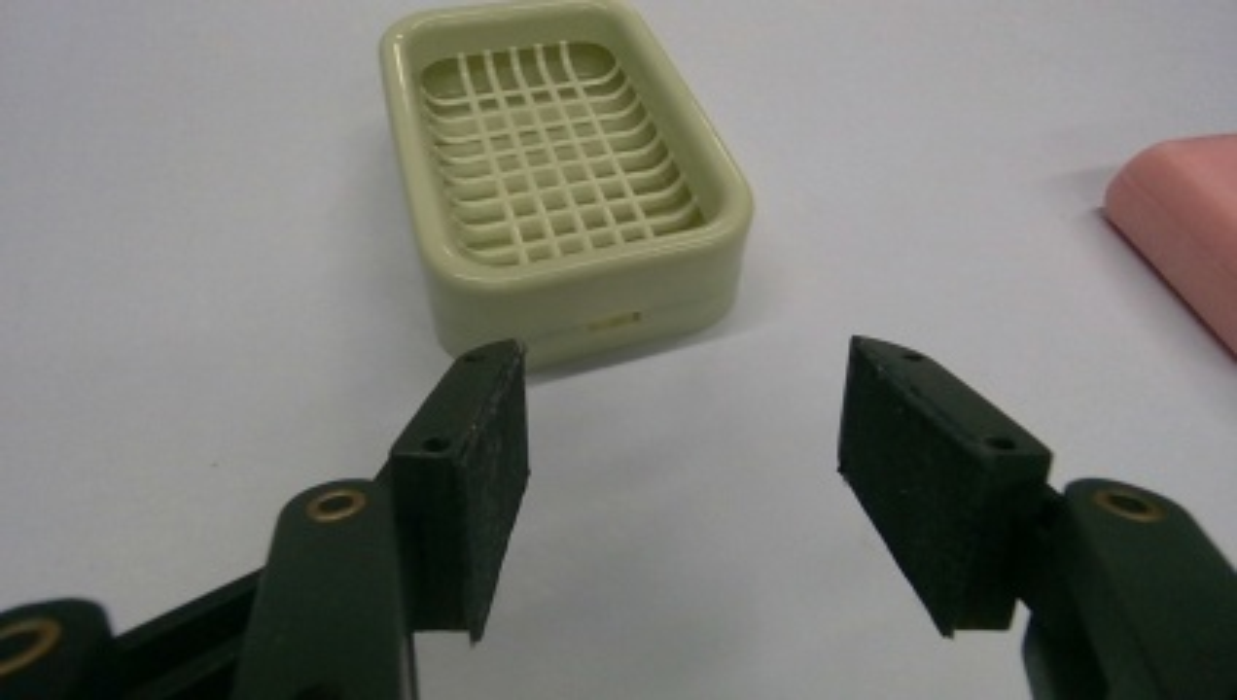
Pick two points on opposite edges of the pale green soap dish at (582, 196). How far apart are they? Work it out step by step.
Physical size: about 8.2 cm
Edge pixels: (408, 205), (717, 140)
Size in pixels = sqrt((717 - 408)^2 + (205 - 140)^2) = 316 px
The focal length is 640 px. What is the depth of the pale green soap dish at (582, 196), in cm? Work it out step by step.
Distance from the camera = focal length * physical size / size in pixels = 640 * 8.2 / 316 = 16.6 cm
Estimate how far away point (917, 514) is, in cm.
8.1
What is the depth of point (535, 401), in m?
0.159
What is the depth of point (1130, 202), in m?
0.197
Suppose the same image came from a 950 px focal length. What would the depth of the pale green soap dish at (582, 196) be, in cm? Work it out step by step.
Distance from the camera = focal length * physical size / size in pixels = 950 * 8.2 / 316 = 24.7 cm
